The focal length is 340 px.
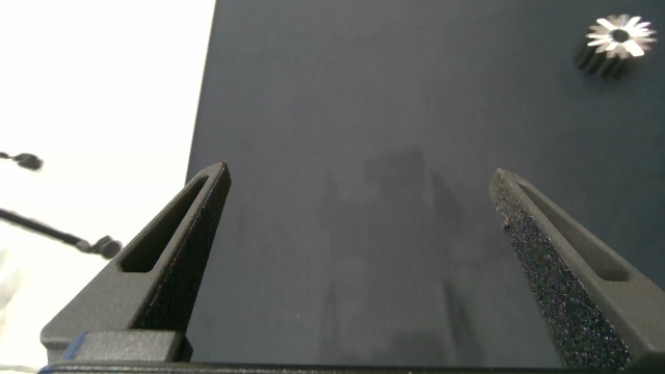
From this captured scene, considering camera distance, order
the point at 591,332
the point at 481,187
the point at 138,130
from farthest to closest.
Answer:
the point at 138,130 > the point at 481,187 > the point at 591,332

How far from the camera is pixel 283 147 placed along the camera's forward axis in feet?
1.255

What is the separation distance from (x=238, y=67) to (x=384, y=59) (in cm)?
19.1

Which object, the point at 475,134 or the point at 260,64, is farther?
the point at 260,64

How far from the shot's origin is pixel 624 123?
1.025 ft

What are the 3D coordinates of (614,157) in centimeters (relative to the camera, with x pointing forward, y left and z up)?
(30.4, -25.7, 2.7)

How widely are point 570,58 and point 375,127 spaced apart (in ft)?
0.701

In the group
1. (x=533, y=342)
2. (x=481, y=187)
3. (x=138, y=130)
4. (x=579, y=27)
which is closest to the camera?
(x=533, y=342)

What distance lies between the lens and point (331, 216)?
340 mm

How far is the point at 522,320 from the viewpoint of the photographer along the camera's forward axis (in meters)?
0.273

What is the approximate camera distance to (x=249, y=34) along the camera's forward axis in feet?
1.504

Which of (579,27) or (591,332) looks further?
(579,27)

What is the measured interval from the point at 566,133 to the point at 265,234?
0.312 m

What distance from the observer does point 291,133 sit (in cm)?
38.7

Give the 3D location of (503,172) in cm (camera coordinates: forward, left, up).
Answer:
(11.9, -6.0, 0.5)

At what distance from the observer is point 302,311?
0.313 m

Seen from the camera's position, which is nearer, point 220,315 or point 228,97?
point 220,315

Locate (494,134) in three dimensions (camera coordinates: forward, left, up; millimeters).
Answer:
(336, -162, 52)

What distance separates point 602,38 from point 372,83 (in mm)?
220

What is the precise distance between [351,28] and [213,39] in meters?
0.197

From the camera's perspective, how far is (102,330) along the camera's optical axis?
0.209 feet

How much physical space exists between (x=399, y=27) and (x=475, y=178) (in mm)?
212

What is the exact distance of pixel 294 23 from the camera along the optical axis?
0.449 m
